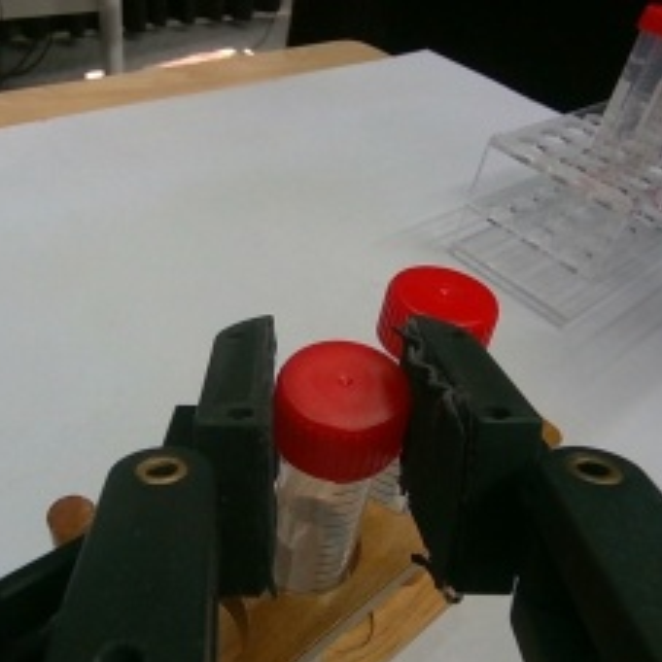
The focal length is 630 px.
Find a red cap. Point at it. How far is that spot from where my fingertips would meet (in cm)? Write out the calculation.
Where the fingertips would meet: pixel (338, 388), depth ≈ 11.2 cm
Red cap: pixel (342, 386), depth ≈ 9.2 cm
Ahead = object depth - fingertip depth = 9.2 - 11.2 = -2.0 cm
Right of the fingertips ≈ -0.1 cm
Down from the fingertips ≈ -0.1 cm
Distance = √(ahead² + right² + down²) = √((-2.0)² + (-0.1)² + (-0.1)²) = 2.0 cm
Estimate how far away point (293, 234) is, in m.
0.362
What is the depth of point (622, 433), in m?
0.282
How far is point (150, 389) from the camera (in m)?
0.264
